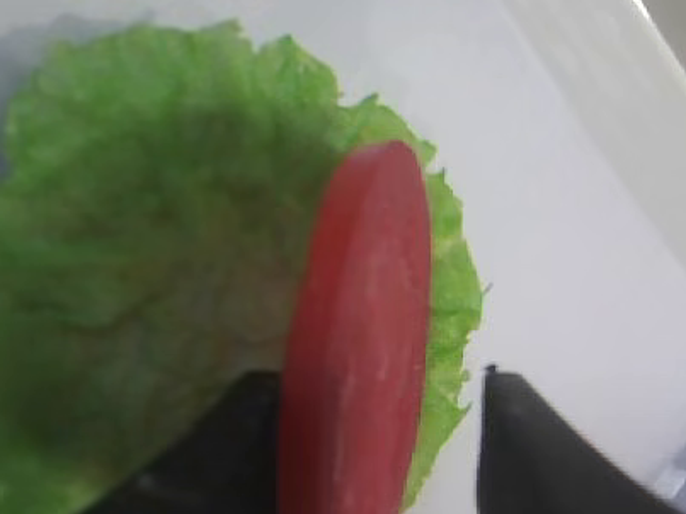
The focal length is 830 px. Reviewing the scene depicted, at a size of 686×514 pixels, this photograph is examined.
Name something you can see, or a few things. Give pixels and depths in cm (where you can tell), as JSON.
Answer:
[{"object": "red tomato slice", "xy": [356, 375]}, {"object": "frilly green lettuce leaf", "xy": [113, 324], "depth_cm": 16.3}]

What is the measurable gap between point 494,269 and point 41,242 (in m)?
0.116

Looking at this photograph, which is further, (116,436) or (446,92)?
(446,92)

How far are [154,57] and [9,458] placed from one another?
0.079 meters

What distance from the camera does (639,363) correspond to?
246 millimetres

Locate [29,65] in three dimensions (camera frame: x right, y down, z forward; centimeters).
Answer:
(-6.1, -3.8, 16.8)

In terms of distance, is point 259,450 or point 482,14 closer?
point 259,450

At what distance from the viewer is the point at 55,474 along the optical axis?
16.1cm

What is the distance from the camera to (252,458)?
0.312 feet

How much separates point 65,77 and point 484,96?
0.345ft

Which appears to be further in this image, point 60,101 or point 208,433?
point 60,101

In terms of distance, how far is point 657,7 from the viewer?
0.228m

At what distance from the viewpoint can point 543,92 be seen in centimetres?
22.0

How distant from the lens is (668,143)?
241mm

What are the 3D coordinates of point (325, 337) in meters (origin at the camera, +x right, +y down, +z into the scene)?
(-0.002, 0.010, 0.106)

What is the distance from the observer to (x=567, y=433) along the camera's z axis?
9.7 cm

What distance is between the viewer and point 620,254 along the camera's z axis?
23.8 centimetres

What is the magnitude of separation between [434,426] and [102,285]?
0.080m
